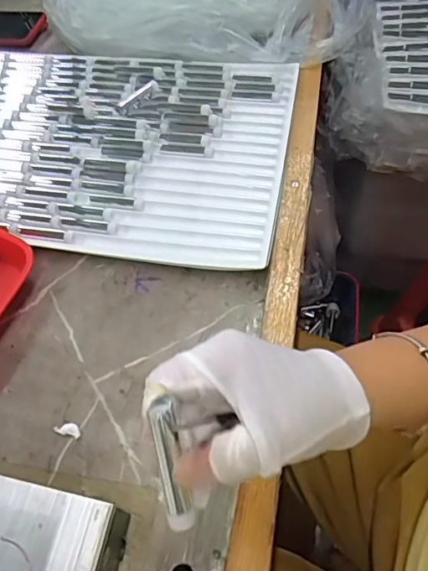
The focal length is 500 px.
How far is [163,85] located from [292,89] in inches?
6.59

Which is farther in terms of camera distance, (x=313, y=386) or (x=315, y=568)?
(x=315, y=568)

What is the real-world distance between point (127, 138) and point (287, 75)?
8.94 inches

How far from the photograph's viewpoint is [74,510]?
0.356m

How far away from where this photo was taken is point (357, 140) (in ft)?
2.583

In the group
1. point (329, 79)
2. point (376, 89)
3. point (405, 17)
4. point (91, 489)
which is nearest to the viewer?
point (91, 489)

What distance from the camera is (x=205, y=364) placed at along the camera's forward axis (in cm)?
26.7

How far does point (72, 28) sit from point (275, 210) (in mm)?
441

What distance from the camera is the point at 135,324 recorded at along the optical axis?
47.8 centimetres

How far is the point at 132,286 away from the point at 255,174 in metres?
0.181

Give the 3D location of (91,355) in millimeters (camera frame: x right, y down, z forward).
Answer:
(-113, 63, 466)

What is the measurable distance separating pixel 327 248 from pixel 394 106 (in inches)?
9.85

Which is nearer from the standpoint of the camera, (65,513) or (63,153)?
(65,513)

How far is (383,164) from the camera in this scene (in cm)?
80.4

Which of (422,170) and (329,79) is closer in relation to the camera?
(422,170)

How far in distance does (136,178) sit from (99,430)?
0.266 meters

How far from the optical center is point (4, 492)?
36.5 cm

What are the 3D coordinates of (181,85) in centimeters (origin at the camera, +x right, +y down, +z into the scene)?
(-4.2, -26.1, 62.3)

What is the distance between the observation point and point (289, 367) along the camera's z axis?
27.8cm

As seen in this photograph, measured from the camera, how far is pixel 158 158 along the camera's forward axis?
0.562 m

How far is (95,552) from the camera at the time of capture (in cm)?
34.2

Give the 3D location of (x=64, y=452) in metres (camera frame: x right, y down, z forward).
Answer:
(-0.123, 0.135, 0.425)

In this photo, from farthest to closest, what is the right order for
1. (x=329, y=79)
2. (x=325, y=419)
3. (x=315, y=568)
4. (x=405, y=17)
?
1. (x=329, y=79)
2. (x=405, y=17)
3. (x=315, y=568)
4. (x=325, y=419)
